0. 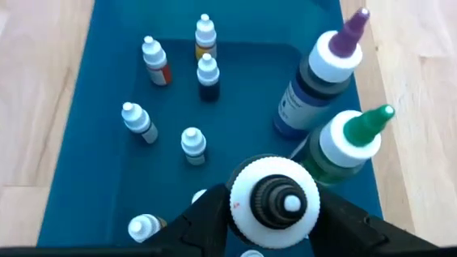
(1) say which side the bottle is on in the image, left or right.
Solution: Right.
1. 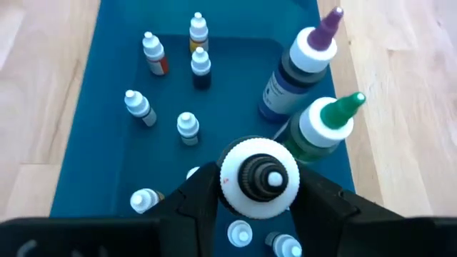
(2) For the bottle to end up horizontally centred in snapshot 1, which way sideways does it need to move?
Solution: Left.
